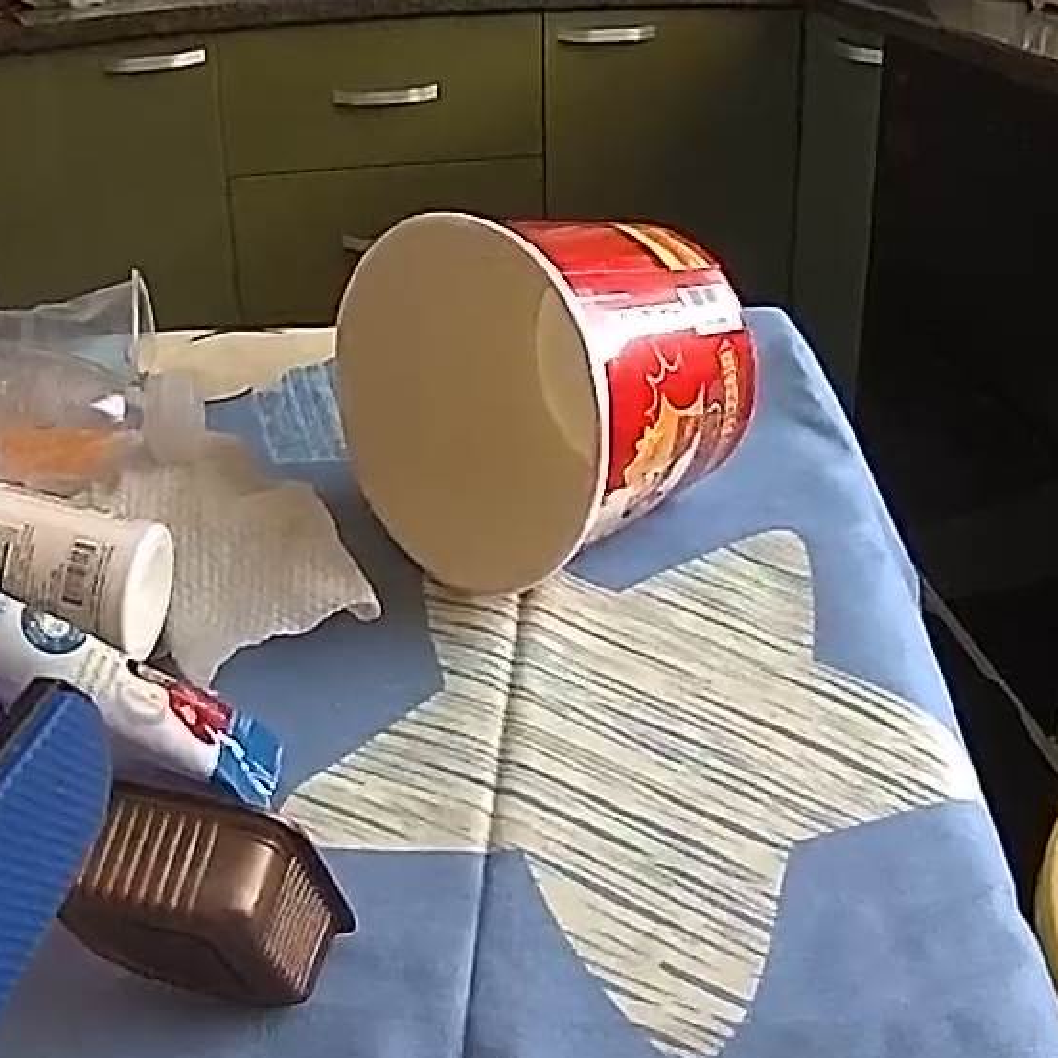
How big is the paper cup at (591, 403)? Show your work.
True span ~ 14.6 cm
Endpoints: (340, 403), (754, 403)
Span in pixels = 754 - 340 = 414 px
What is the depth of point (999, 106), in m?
1.19
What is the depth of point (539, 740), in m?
0.34
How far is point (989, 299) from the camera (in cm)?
125.4
